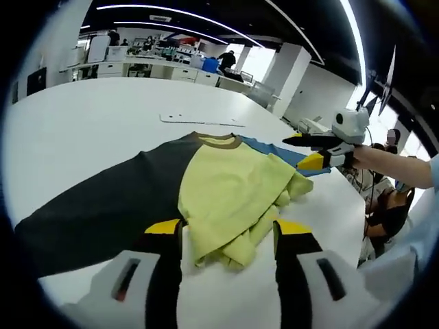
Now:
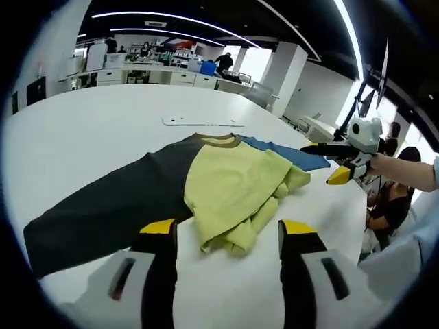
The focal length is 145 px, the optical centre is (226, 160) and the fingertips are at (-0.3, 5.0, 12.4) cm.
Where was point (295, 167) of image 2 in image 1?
[297, 173]
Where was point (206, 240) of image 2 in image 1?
[201, 256]
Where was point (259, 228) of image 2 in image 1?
[258, 240]
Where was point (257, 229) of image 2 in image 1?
[256, 242]
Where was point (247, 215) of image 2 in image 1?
[246, 227]
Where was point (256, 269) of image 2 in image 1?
[254, 282]
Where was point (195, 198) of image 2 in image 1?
[190, 205]
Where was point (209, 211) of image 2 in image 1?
[205, 221]
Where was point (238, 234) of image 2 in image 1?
[236, 248]
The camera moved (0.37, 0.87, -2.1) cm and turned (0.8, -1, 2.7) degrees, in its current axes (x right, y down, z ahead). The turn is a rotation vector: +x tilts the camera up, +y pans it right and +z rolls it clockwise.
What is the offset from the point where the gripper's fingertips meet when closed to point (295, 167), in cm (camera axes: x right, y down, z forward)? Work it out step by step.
In image 1: (297, 173)
Lens distortion: small
Without the rotation = (297, 173) rotated by (-0.8, 1, -2.7) degrees = (301, 172)
Shift in x = 301 − 295 = 6 px, too small to triangulate
Estimated depth ≈ 28.2 cm
Right of the camera ≈ 14.5 cm
Down from the camera ≈ 1.5 cm
Offset = (right, down, depth) − fingertips = (14.5, 1.5, 28.2) − (-0.3, 5.0, 12.4) = (14.8, -3.5, 15.8) cm
Between the fingers? no
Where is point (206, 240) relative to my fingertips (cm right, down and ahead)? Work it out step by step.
In image 1: (201, 256)
Lens distortion: too large to triangulate
Estimated depth ≈ 14.2 cm
Right of the camera ≈ -2.3 cm
Down from the camera ≈ 8.9 cm
Offset = (right, down, depth) − fingertips = (-2.3, 8.9, 14.2) − (-0.3, 5.0, 12.4) = (-2.0, 3.9, 1.8) cm
Between the fingers? no
